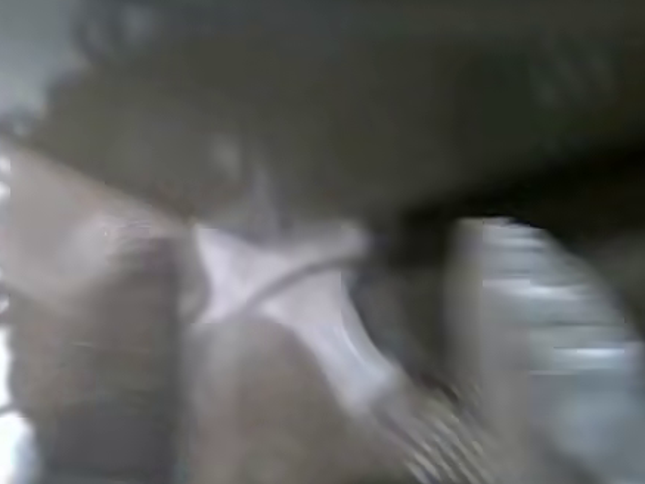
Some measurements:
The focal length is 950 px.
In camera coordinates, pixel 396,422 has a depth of 73.7 centimetres.
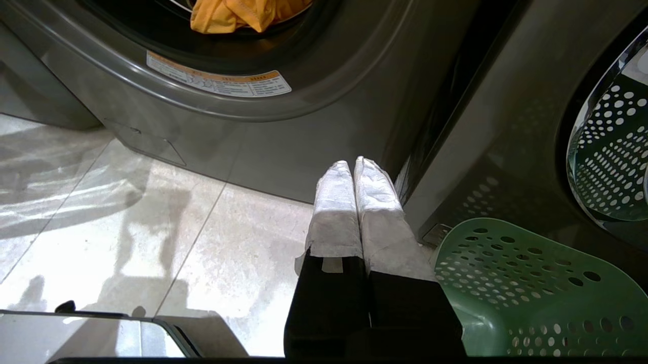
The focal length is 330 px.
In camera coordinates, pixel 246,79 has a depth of 49.2 centimetres.
